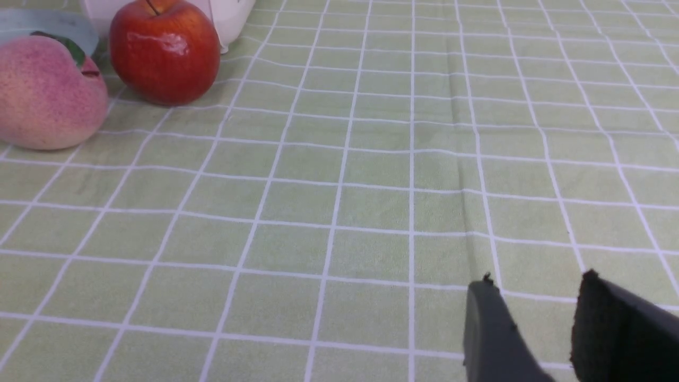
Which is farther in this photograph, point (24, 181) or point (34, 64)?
point (24, 181)

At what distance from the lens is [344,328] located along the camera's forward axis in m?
0.24

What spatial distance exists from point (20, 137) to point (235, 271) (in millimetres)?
180

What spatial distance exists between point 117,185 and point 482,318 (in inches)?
11.55

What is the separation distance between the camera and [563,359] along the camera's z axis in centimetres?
23.0

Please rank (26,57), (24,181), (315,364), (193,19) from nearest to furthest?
(315,364) < (26,57) < (24,181) < (193,19)

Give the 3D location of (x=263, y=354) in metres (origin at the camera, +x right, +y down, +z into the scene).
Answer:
(-0.041, 0.075, 0.232)

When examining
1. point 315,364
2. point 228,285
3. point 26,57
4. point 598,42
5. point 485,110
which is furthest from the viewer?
point 598,42

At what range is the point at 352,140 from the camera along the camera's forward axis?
35.7 cm

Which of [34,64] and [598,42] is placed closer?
[34,64]

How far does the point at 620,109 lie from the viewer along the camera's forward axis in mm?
384

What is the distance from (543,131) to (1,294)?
36.3cm

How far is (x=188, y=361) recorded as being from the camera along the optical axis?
0.23 metres

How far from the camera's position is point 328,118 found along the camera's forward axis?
0.38 meters

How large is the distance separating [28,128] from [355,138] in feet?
0.71

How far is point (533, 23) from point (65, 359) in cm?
49.2

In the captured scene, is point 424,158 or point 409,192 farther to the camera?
point 424,158

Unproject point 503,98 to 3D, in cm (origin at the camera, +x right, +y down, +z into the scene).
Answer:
(12.6, -8.3, 39.6)

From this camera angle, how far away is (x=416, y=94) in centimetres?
40.4

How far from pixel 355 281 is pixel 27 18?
437 mm

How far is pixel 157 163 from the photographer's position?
337 mm

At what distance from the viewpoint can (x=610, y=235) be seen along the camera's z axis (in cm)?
28.8

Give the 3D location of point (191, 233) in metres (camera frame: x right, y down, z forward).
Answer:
(-0.095, 0.020, 0.289)
